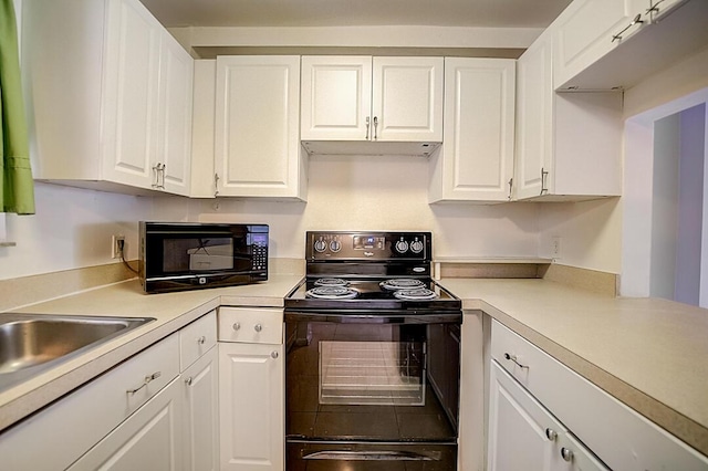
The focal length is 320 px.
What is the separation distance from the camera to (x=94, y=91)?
1.16m

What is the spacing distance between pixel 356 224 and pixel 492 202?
82 cm

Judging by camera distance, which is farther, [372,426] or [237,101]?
[237,101]

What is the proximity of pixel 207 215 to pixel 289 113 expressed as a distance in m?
0.85

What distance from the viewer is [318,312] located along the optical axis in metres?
1.40

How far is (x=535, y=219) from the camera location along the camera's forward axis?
204 cm

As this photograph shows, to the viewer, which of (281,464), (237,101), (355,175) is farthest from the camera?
(355,175)

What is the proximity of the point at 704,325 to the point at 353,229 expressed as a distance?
1.54 meters

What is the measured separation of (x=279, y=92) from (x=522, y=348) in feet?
5.34

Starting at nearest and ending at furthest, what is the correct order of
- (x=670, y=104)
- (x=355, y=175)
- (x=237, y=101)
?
(x=670, y=104)
(x=237, y=101)
(x=355, y=175)

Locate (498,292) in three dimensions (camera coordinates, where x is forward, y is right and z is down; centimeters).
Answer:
(156, 71, 28)

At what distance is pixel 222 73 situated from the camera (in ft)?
5.65

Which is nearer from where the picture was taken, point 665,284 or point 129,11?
point 129,11

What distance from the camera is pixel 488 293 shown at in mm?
1529

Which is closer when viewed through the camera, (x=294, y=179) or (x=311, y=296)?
(x=311, y=296)

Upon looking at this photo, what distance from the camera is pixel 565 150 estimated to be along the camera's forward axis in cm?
142

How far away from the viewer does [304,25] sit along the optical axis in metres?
1.86

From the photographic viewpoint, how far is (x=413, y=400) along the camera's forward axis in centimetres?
143

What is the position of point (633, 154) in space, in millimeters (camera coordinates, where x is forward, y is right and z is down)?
(1402, 1230, -358)

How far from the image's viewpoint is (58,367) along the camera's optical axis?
2.25ft

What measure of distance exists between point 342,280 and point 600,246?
131 cm

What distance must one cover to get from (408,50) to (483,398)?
197 cm

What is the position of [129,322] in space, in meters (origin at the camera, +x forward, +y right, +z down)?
(1.02, -0.72, 0.28)
